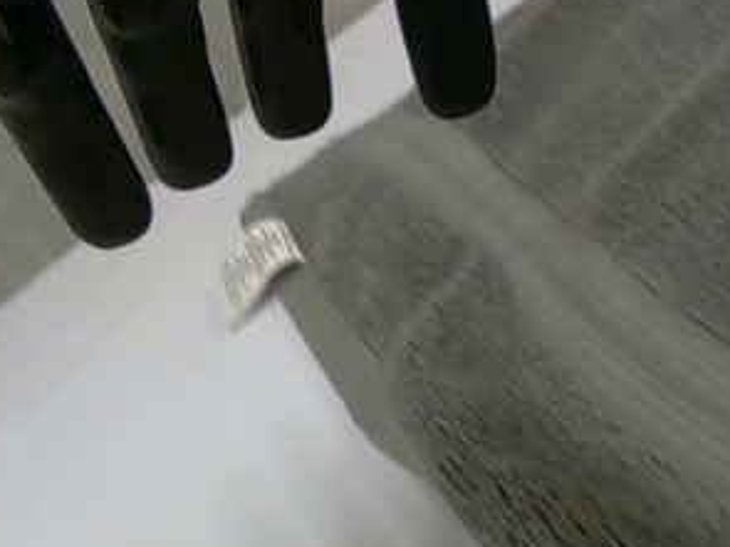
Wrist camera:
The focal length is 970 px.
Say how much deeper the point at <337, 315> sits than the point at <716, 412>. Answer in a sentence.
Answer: Relative to the camera, the point at <337, 315> is deeper than the point at <716, 412> by 14.2 cm.
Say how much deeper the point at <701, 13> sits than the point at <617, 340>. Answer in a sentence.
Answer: Relative to the camera, the point at <701, 13> is deeper than the point at <617, 340> by 11.2 cm.
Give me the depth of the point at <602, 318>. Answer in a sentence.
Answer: In camera coordinates, the point at <602, 318> has a depth of 29.2 cm.
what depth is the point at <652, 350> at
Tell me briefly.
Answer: The point at <652, 350> is at a depth of 26.9 cm.
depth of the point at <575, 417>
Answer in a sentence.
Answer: The distance between the lens and the point at <575, 417> is 26.7 cm.
